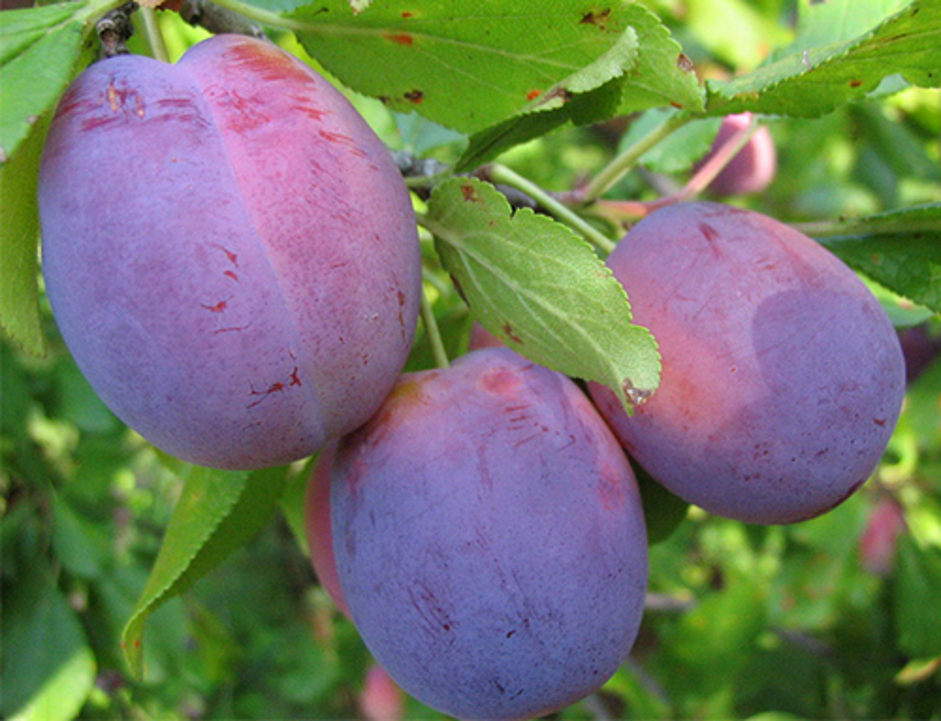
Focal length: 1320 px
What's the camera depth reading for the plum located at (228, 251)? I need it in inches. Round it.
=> Around 6 inches.
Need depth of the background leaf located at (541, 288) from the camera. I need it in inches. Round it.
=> Roughly 6 inches.
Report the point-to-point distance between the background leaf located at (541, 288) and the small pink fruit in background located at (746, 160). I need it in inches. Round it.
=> My estimate is 7 inches.
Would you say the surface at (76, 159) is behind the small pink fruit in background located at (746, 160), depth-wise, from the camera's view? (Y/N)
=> N
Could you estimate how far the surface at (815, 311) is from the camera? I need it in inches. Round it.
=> It's about 7 inches away.
